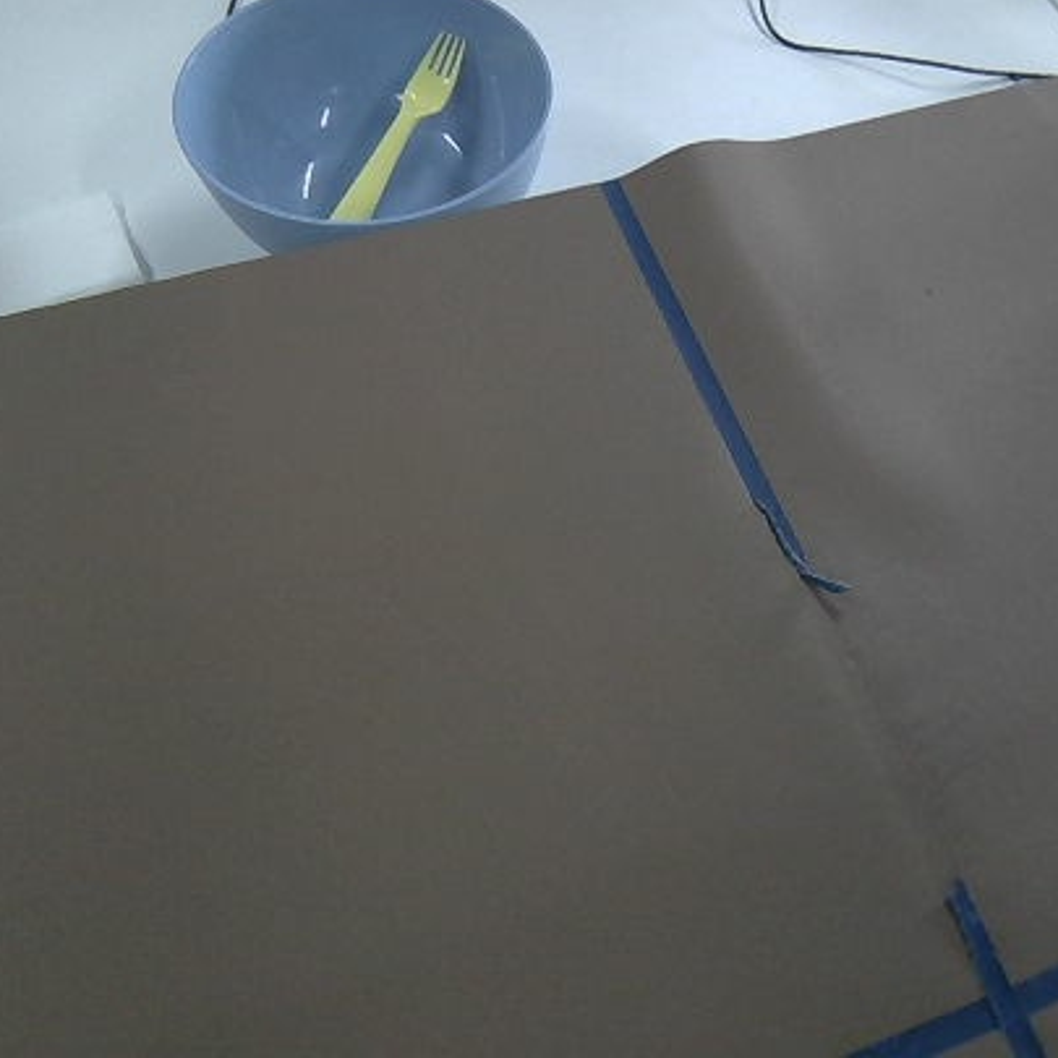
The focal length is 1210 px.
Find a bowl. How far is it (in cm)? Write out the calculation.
Position in the image: (288, 92)
Opposite edges: (181, 142), (543, 62)
Size in pixels = sqrt((543 - 181)^2 + (142 - 62)^2) = 371 px
True size: about 19.2 cm
Depth = focal length * true size / size in pixels = 1210 * 19.2 / 371 = 62.6 cm
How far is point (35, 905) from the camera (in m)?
0.399
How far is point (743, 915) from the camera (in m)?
0.409
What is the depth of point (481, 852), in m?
0.416
